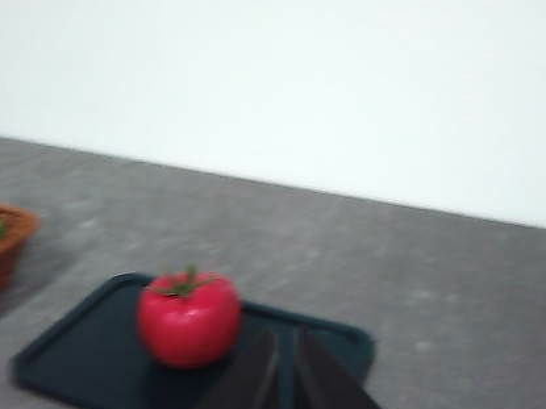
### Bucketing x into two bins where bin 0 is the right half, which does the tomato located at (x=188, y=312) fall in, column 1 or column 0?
Column 1.

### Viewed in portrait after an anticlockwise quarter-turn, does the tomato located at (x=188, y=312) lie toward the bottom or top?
Bottom.

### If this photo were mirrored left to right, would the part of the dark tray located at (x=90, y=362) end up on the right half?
Yes.

